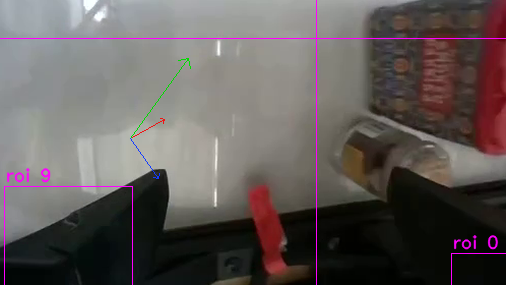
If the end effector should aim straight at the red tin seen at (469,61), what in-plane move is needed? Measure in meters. Right by 0.079 meters and up by 0.034 meters
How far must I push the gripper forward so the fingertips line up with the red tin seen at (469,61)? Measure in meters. 0.042 meters
